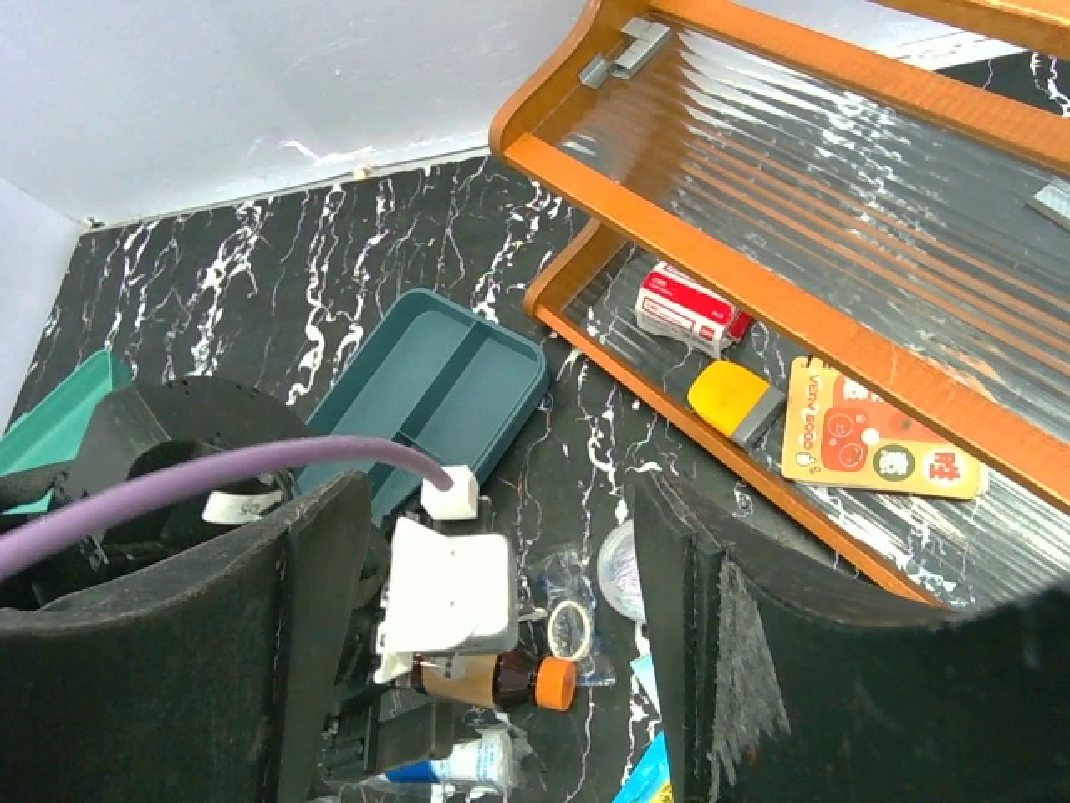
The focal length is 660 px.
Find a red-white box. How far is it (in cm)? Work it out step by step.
Location: (694, 305)
Edge pixels: (641, 288), (731, 345)
Apparent size = sqrt((731 - 641)^2 + (345 - 288)^2) = 107 px
Physical size ≈ 7.2 cm
Depth = focal length * physical size / apparent size = 660 * 7.2 / 107 = 44.4 cm
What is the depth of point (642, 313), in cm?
46.2
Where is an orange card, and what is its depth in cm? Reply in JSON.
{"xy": [878, 449], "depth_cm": 38.6}
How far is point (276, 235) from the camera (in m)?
0.668
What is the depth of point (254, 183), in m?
0.705
